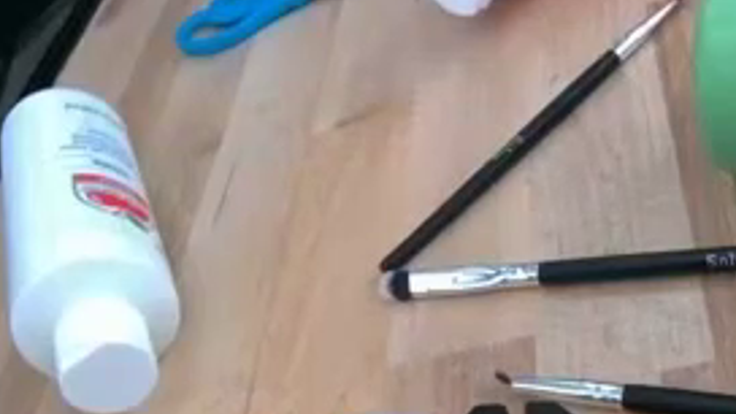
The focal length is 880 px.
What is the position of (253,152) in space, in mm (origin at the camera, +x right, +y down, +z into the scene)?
(-46, -21, 369)

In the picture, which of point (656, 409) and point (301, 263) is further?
point (301, 263)

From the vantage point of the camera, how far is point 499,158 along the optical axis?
28.2 centimetres

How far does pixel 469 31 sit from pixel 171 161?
13.9 centimetres

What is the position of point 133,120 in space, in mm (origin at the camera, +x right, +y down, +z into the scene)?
(-110, -40, 439)

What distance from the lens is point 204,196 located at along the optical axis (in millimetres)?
361

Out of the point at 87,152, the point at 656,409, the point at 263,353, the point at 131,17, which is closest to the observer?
the point at 656,409

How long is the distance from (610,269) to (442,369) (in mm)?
53

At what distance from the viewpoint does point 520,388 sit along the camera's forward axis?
0.715 feet

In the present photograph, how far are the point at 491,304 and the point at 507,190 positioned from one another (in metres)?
0.046

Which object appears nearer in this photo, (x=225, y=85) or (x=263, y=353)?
(x=263, y=353)

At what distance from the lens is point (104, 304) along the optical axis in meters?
0.281

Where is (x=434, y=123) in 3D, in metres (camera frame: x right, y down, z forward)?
(0.025, -0.030, 0.325)

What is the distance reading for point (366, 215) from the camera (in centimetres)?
30.5

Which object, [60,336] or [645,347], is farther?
[60,336]

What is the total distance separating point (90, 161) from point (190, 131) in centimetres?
7.4

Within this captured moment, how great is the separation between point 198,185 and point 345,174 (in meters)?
0.073

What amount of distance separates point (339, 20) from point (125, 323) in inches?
7.74

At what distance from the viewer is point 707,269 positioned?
0.703 ft

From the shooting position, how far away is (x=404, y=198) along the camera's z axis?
0.301 metres

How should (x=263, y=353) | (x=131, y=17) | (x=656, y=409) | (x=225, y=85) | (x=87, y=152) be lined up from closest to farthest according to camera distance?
1. (x=656, y=409)
2. (x=263, y=353)
3. (x=87, y=152)
4. (x=225, y=85)
5. (x=131, y=17)

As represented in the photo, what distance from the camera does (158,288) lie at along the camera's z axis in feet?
0.943

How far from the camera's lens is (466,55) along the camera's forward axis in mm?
348
